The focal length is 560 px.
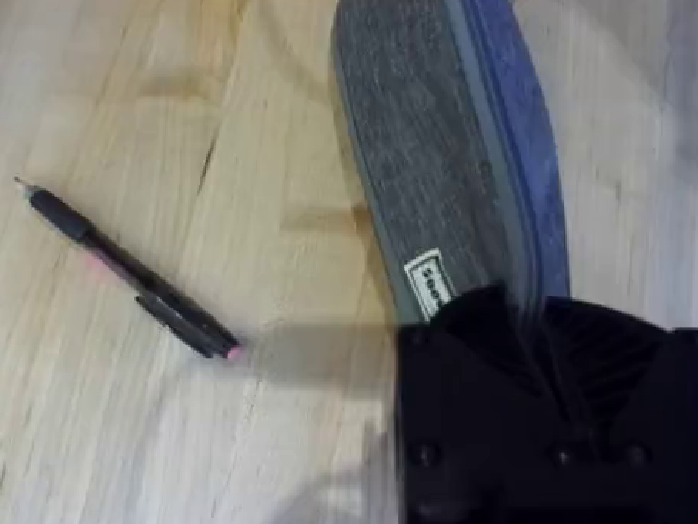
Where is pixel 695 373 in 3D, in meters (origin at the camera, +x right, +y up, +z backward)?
(0.077, -0.025, -0.119)

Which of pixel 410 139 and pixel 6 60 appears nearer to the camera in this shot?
pixel 410 139

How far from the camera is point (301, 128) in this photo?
0.977ft

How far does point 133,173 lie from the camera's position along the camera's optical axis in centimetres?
29.8

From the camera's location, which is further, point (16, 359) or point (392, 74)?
point (16, 359)

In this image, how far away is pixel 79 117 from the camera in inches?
12.12

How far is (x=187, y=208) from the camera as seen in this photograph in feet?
0.955

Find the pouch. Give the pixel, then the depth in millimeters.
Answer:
(438, 156), 210 millimeters

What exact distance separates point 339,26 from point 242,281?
0.129m

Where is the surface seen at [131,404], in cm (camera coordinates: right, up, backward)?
(-10.1, -6.7, -26.9)

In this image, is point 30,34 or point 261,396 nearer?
point 261,396

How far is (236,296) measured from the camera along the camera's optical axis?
10.94 inches

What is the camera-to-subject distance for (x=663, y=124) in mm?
286

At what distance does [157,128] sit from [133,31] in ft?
0.201

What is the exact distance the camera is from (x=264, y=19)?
316mm

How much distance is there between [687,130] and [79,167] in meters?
0.317

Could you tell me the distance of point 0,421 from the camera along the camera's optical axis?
0.890 ft

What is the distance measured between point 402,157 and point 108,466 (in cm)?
19.2
